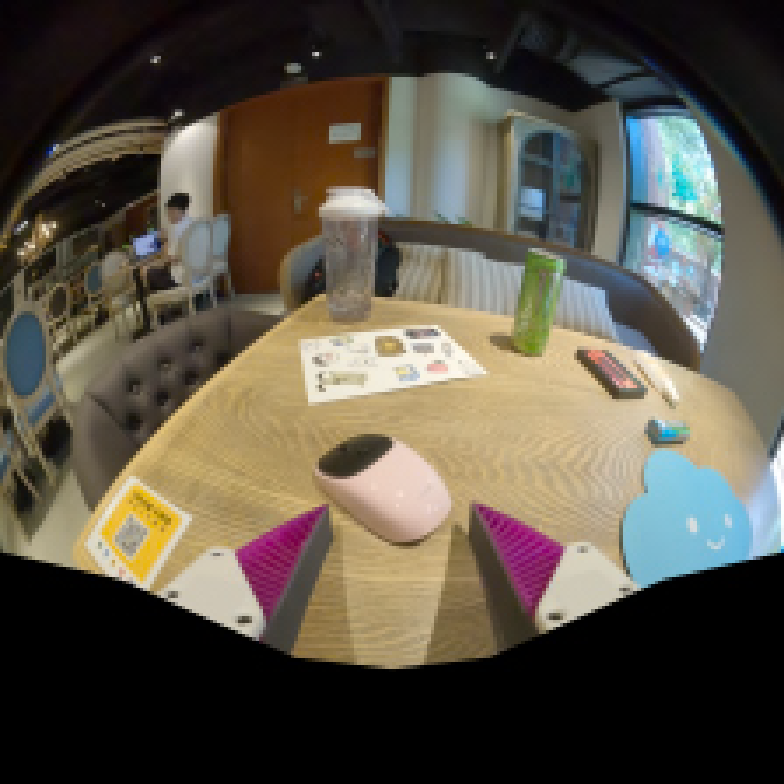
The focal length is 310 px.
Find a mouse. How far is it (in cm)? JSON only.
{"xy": [383, 484], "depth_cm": 19.7}
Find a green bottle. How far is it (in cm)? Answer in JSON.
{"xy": [544, 281], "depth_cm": 36.0}
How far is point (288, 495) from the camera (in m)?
0.22
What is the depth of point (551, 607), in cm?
6.1
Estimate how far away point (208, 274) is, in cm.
218.5
